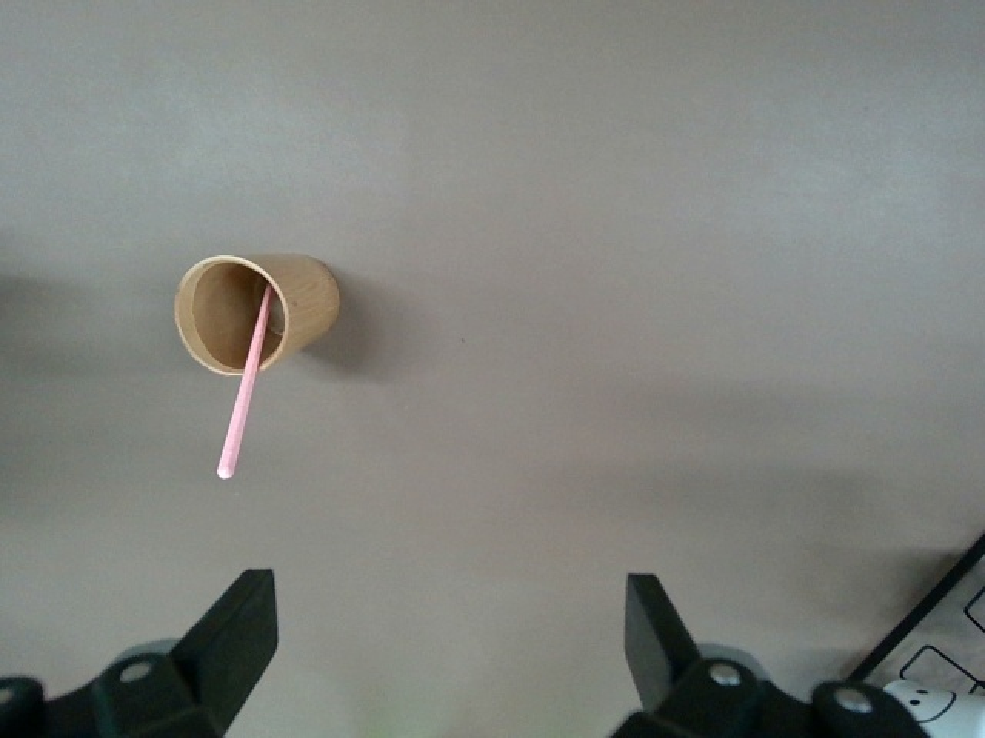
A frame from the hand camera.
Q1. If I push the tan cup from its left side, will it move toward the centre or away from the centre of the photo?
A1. Toward the centre

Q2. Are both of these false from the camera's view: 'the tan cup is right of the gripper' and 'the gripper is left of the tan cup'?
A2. Yes

